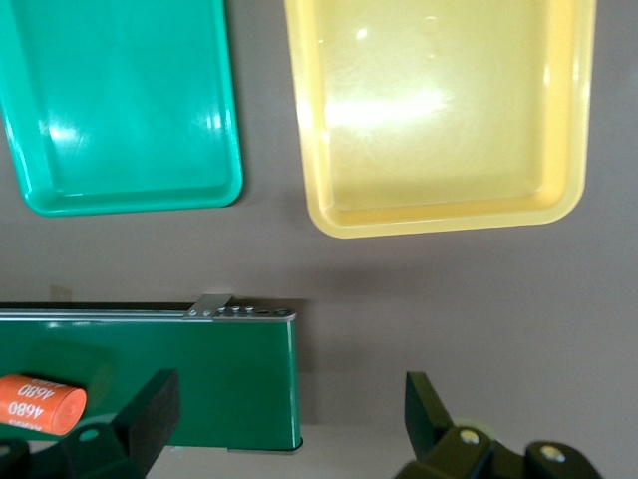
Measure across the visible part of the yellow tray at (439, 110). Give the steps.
Physical size ≈ 26.9 cm
Opposite edges: (298, 119), (588, 119)
Size in pixels = 588 − 298 = 290 px
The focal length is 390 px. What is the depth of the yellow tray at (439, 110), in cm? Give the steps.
Depth = focal length × physical size / size in pixels = 390 × 26.9 / 290 = 36.2 cm
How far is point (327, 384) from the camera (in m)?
0.465
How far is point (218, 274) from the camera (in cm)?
44.7
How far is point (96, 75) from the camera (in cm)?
40.8
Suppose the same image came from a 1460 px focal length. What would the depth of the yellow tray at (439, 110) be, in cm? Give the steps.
Depth = focal length × physical size / size in pixels = 1460 × 26.9 / 290 = 135.4 cm
